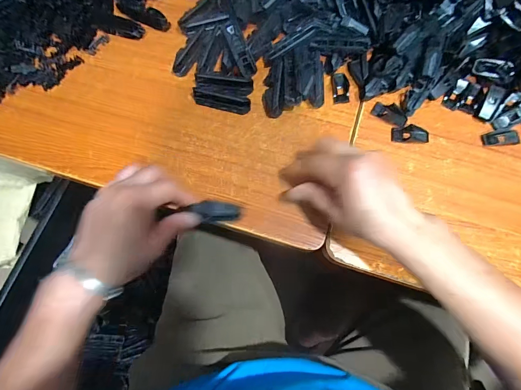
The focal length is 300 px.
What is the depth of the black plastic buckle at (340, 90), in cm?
38.4
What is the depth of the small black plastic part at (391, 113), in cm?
37.1
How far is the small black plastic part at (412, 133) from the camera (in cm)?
36.3
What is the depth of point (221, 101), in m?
0.371
